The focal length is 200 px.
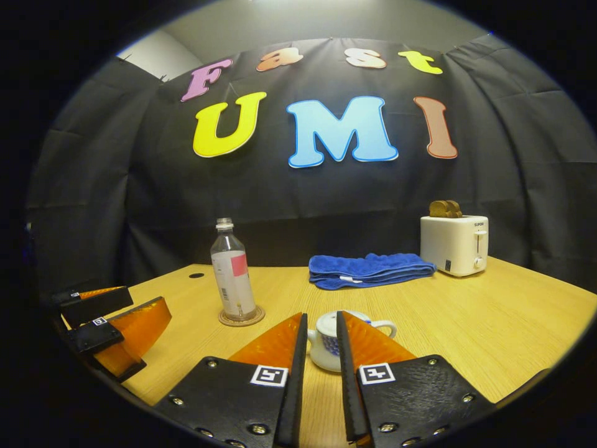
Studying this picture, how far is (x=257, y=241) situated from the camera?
0.71 meters

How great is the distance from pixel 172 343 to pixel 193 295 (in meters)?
0.23

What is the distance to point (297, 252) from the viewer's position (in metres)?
0.69

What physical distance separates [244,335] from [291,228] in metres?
0.46

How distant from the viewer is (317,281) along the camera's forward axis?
1.654 feet

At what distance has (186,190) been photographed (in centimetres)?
70.7

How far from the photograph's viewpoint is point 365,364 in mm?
67

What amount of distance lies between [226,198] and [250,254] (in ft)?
0.83

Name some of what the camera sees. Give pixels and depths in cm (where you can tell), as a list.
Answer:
- round coaster [223,320]: 30.5 cm
- wooden table [510,323]
- folded blue towel [369,269]: 49.6 cm
- small white teapot [325,340]: 16.4 cm
- white toaster [454,244]: 37.3 cm

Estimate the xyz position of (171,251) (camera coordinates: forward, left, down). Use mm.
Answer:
(737, 559, 127)

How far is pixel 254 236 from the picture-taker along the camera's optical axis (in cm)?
70.6

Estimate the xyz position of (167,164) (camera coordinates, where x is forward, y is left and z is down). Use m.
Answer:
(0.695, 0.579, -0.295)

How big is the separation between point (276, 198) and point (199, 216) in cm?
32.1

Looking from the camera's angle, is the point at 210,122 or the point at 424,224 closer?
the point at 424,224

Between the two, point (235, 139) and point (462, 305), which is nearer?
point (462, 305)

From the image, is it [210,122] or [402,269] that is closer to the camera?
[402,269]

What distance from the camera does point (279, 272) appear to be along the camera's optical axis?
25.31 inches

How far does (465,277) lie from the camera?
35.4 cm
